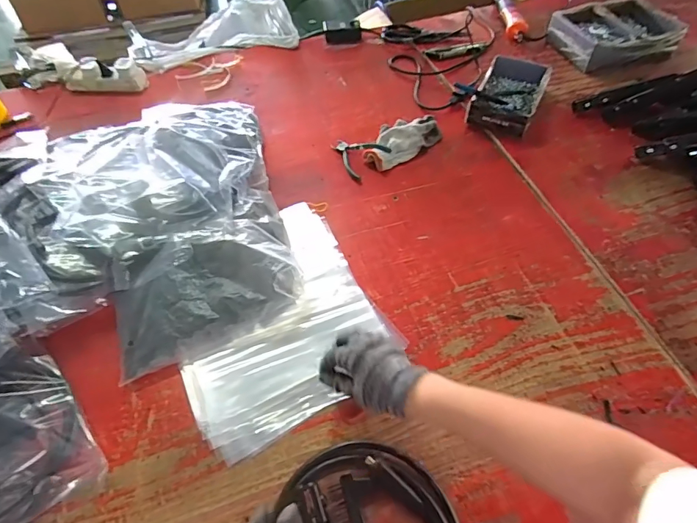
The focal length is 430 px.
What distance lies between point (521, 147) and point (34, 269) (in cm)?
82.4

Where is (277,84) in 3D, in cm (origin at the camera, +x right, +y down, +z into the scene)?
(-16.8, -42.3, 102.0)

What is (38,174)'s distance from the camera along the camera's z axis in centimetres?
69.2

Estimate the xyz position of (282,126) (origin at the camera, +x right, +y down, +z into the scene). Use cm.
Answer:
(-13.9, -28.4, 90.3)

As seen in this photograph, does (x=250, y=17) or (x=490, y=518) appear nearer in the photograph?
(x=490, y=518)

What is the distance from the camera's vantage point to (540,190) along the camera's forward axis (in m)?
0.75

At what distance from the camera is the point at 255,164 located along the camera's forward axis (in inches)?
30.63

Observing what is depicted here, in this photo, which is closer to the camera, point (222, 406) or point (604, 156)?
point (222, 406)

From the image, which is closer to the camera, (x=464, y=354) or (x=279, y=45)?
(x=464, y=354)

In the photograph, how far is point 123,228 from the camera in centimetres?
63.9

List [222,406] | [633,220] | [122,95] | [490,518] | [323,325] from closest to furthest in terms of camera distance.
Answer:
[490,518] → [222,406] → [323,325] → [633,220] → [122,95]

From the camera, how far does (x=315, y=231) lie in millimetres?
720

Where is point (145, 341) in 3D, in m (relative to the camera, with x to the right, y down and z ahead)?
(-0.278, 0.110, 0.588)

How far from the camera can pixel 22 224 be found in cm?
65.1

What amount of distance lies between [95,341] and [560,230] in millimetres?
732

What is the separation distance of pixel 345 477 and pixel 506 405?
211 millimetres

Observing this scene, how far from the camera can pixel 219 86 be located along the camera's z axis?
98.9cm

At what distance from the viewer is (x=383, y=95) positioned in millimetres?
957

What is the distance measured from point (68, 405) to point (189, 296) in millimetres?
200

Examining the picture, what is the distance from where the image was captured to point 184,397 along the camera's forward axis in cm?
56.4

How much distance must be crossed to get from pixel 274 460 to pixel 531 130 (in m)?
0.73

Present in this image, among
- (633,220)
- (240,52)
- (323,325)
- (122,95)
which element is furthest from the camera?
(240,52)

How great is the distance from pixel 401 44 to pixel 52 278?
930 mm
